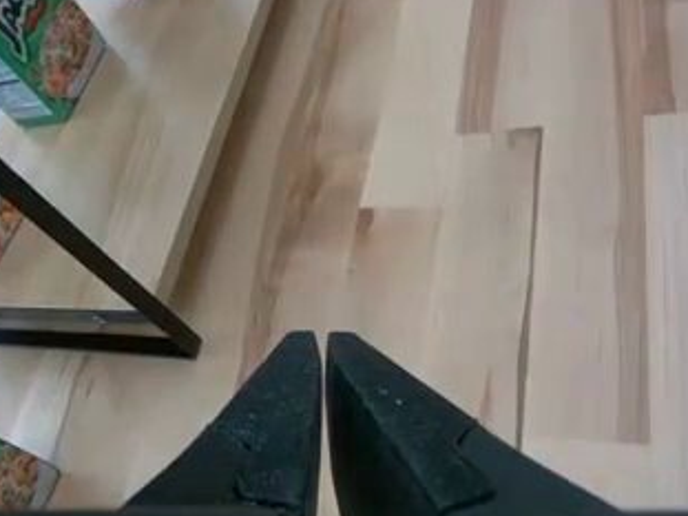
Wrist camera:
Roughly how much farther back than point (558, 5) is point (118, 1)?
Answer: 9.1 cm
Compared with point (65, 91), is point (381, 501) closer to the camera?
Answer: yes
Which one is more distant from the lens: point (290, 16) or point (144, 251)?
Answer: point (290, 16)
